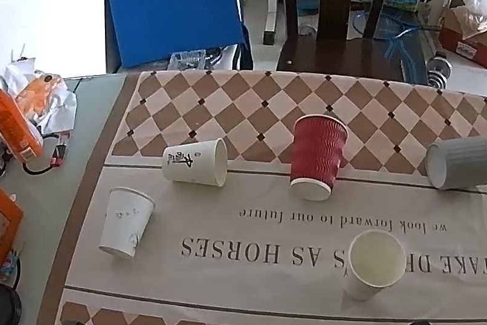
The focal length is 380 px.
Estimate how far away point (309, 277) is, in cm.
51.3
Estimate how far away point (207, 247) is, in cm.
54.5
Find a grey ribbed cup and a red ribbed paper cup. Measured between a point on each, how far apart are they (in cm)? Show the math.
Grey ribbed cup: at (453, 162), depth: about 51.2 cm
Red ribbed paper cup: at (318, 134), depth: about 53.9 cm
Difference across the image: about 21.8 cm
Depth difference = 53.9 - 51.2 = 2.7 cm
Straight-line distance = sqrt(difference across the image^2 + depth difference^2) = sqrt(21.8^2 + 2.7^2) = 22.0 cm
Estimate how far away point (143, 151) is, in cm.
64.2
